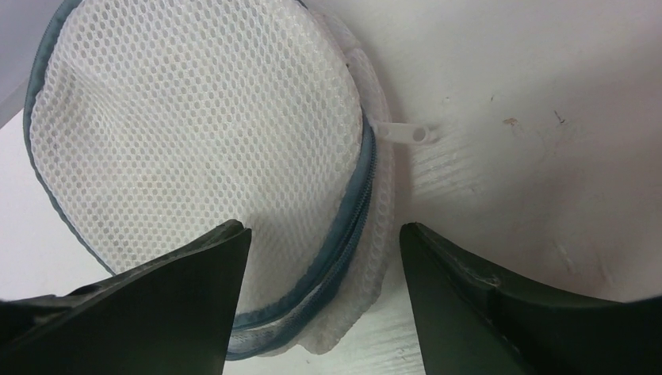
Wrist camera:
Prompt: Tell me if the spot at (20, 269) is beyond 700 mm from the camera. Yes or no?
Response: No.

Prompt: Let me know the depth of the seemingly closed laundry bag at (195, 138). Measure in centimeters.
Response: 14.4 cm.

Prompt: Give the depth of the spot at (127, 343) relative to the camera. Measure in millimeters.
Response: 62 mm.

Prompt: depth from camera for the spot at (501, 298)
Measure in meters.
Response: 0.068 m.

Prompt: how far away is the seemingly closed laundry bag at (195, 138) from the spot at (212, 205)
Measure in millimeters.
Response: 29 mm.

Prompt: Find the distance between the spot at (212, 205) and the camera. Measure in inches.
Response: 5.8 in.

